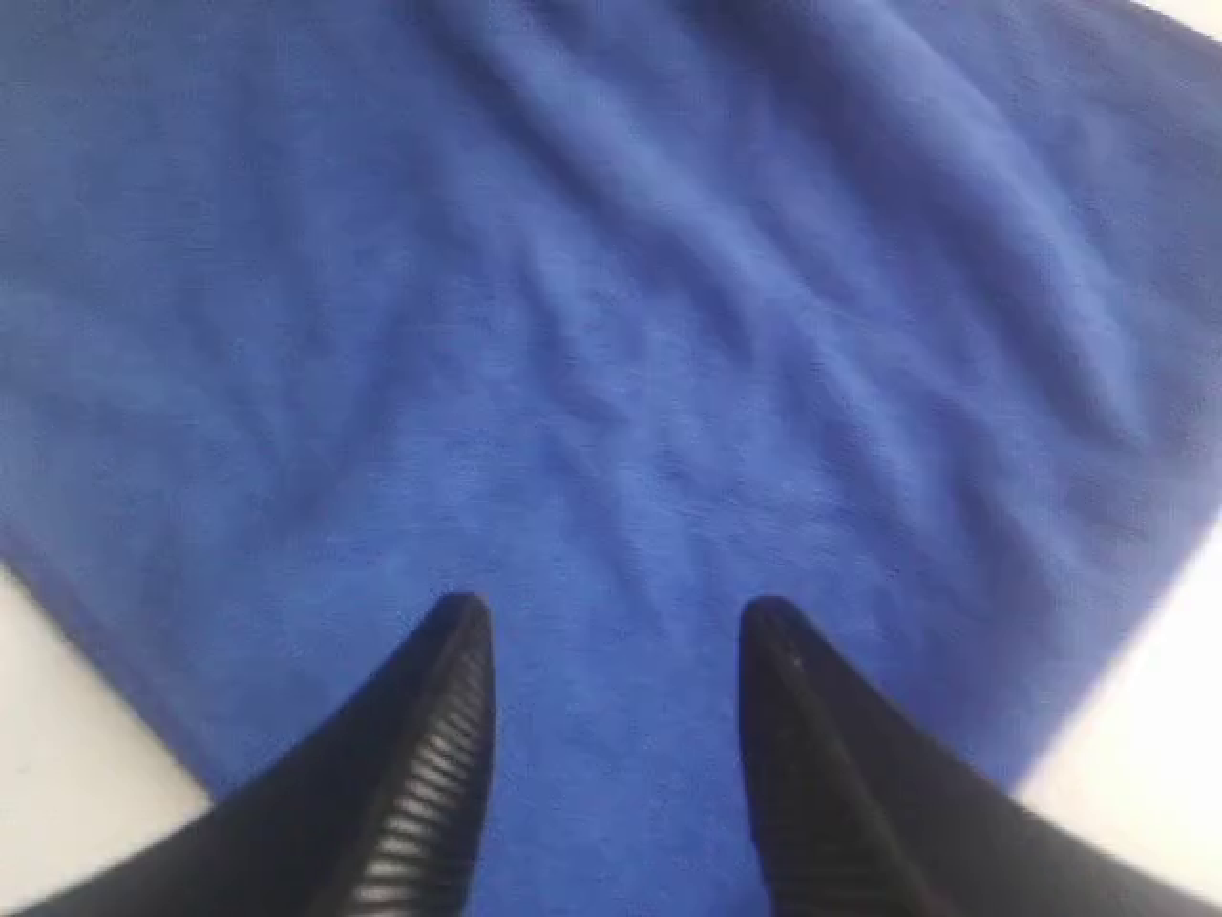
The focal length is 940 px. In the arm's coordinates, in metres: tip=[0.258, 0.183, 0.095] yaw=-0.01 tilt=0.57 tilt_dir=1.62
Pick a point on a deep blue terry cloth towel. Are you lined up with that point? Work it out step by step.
Deep blue terry cloth towel: pixel (625, 316)
Where the gripper would land: (611, 650)
Error right in the picture ≈ 0.002 m
Error up in the picture ≈ 0.077 m
Picture right, in the arm's axes = (cos(yaw), sin(yaw)) = (cos(-0.01), sin(-0.01)) = (1.000, -0.010)
Picture up, in the arm's axes = (-sin(yaw), cos(yaw)) = (0.010, 1.000)
Move = error right × picture right + error up × picture up = 0.002 × (1.000, -0.010) + 0.077 × (0.010, 1.000) = (0.003, 0.077) m
Target = tip + move = (0.258, 0.183) + (0.003, 0.077) = (0.261, 0.260) m
Distance to move = √(0.003² + 0.077²) = 0.077 m
Lined up (within 0.02 m)? 0.077 ≥ 0.02, so no
